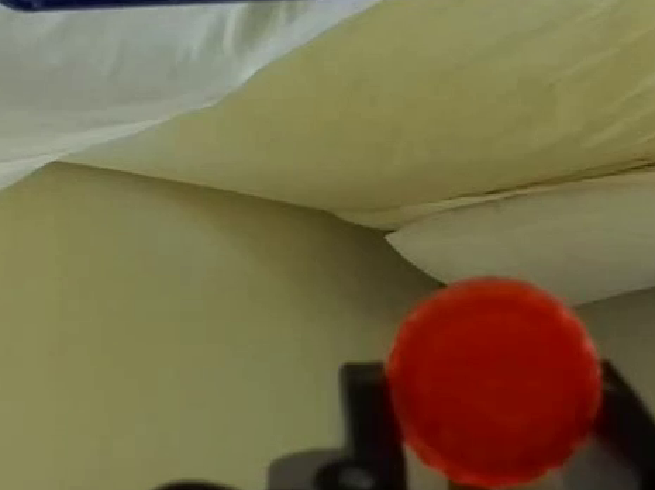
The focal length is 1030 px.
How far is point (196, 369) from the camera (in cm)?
174.6
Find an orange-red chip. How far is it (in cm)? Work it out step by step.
Location: (496, 361)
Endpoints: (462, 283), (528, 481)
Span in pixels = sqrt((528 - 462)**2 + (481 - 283)**2) = 209 px
Real span ~ 3.1 cm
Depth = focal length * real span / span in pixels = 1030 * 3.1 / 209 = 15.3 cm
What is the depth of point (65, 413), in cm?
156.9
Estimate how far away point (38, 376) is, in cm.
154.5
